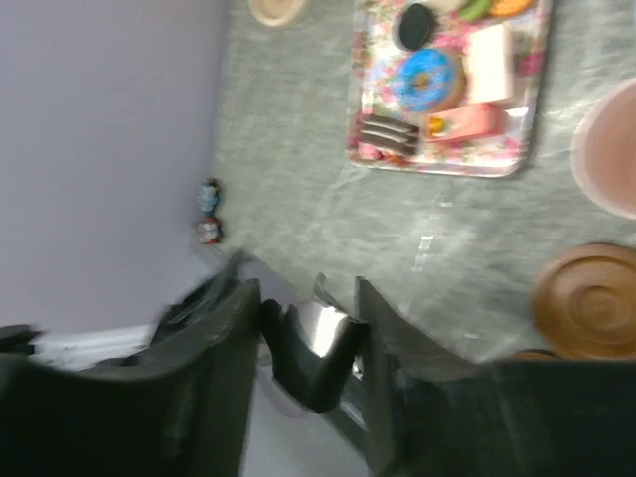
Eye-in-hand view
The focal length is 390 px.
- the spot at pixel <489, 309> ↔ the spot at pixel <347, 77> distance (cm): 33.2
- farther one between the spot at pixel <65, 283> and the spot at pixel <604, 309>: spot at pixel <65, 283>
- range to the spot at pixel <280, 266> (cm): 65.3
